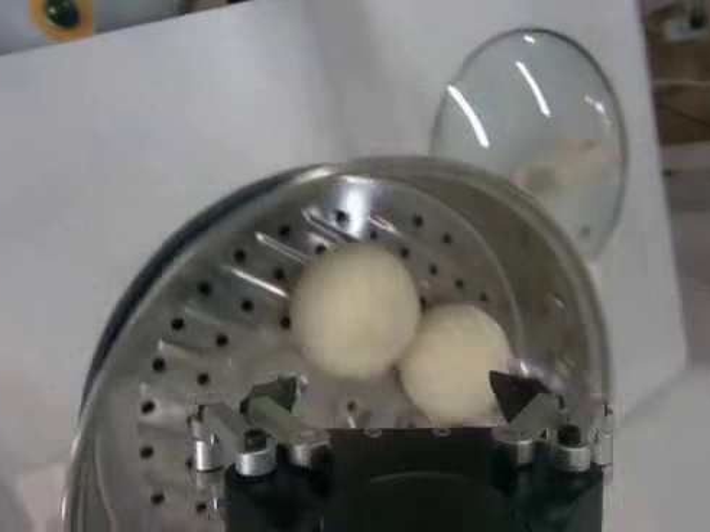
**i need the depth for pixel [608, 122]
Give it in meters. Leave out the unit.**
0.577

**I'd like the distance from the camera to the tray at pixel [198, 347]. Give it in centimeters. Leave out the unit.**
25.7

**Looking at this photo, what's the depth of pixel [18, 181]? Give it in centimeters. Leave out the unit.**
34.9

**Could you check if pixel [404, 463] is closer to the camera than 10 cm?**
no

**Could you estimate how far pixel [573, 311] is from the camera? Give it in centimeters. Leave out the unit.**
29.5

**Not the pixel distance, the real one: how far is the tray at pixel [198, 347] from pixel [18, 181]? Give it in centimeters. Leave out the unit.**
20.8

